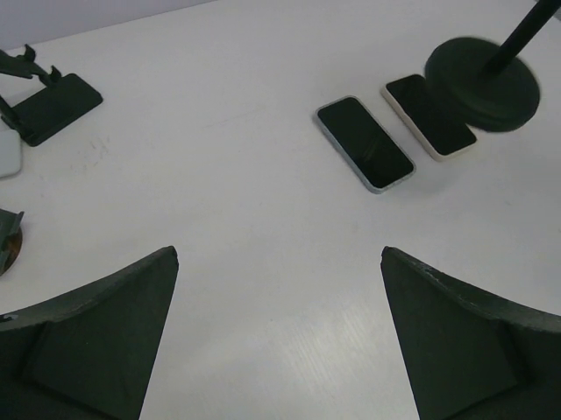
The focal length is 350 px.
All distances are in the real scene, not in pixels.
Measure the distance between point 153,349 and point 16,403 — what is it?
60mm

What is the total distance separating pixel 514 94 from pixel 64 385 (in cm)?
40.4

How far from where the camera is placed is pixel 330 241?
0.407 metres

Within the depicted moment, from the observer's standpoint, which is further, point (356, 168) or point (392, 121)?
point (392, 121)

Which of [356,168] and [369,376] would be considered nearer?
[369,376]

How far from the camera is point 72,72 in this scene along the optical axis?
49.8cm

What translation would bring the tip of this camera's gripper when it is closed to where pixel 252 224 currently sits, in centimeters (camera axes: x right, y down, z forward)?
(-3.5, -0.6, 26.1)

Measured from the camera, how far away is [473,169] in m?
0.467

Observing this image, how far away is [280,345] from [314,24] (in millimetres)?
514

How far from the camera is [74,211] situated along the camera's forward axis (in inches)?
15.87

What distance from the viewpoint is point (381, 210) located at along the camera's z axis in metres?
0.429

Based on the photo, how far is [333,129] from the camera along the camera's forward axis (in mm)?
469

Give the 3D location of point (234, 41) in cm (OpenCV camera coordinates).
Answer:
(-7.7, -27.9, 54.7)

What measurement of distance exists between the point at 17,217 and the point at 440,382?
1.412 feet

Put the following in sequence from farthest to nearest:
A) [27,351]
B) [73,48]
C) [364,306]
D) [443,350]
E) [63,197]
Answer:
[73,48]
[63,197]
[364,306]
[443,350]
[27,351]

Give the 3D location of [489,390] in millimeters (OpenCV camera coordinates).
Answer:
(44, 37, 72)

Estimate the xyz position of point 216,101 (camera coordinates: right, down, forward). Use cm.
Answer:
(-9.5, -16.4, 49.0)

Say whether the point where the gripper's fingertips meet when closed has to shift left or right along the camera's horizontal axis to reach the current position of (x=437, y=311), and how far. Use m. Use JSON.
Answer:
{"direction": "right", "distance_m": 0.045}

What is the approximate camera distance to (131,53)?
1.712 ft

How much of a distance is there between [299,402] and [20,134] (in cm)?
45.9

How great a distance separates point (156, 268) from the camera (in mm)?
126

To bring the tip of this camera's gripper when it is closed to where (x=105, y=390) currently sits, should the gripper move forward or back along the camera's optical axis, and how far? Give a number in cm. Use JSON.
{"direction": "back", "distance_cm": 6.0}

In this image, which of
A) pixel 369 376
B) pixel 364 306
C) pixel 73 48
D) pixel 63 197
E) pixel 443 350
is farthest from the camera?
pixel 73 48

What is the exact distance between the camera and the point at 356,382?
0.342 metres

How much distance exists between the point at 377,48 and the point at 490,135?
225 mm

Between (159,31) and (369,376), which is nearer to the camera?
(369,376)

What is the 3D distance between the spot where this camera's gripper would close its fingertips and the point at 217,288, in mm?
243
